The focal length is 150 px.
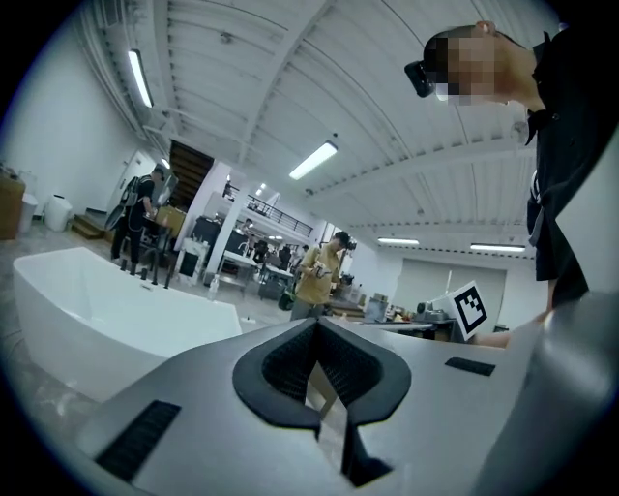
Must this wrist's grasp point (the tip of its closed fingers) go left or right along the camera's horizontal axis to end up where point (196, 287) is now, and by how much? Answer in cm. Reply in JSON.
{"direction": "left", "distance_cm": 218.0}

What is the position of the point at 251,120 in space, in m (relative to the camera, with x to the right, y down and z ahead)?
(-0.847, -1.778, 1.574)

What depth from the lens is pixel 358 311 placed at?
15.738 feet

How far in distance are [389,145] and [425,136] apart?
0.47m

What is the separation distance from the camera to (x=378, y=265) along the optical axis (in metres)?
4.90

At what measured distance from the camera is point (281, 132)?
1918 millimetres

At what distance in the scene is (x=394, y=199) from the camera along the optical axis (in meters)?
2.61

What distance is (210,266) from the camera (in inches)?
106.72

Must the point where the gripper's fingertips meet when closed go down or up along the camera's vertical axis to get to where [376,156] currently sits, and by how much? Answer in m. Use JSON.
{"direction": "up", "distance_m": 1.383}

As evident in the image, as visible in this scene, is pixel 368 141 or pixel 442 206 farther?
pixel 442 206

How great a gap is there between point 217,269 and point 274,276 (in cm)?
137.7

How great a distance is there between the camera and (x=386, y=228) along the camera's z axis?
12.650ft

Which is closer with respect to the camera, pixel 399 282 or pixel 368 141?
pixel 368 141

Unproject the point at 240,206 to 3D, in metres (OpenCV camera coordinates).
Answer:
(-1.617, -0.917, 3.015)

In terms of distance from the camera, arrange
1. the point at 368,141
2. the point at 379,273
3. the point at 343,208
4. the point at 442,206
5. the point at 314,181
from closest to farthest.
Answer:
the point at 368,141
the point at 442,206
the point at 314,181
the point at 343,208
the point at 379,273

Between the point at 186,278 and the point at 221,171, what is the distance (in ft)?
9.64

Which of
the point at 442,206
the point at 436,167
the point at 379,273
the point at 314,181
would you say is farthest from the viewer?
the point at 379,273

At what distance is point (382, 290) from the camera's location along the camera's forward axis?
460.0 cm

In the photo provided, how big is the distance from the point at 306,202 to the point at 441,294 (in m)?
4.91

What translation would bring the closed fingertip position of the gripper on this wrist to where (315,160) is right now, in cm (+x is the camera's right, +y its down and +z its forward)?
(3.7, -131.7, 181.8)

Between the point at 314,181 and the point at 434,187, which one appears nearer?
the point at 434,187

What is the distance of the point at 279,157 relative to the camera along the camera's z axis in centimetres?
256.0

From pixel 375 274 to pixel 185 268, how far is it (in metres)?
5.34

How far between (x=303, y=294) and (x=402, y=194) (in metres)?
2.47

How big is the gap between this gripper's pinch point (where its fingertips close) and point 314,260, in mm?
1420

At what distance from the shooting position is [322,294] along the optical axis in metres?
1.50

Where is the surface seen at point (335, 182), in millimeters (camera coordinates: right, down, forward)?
(464, -1347, 2854)
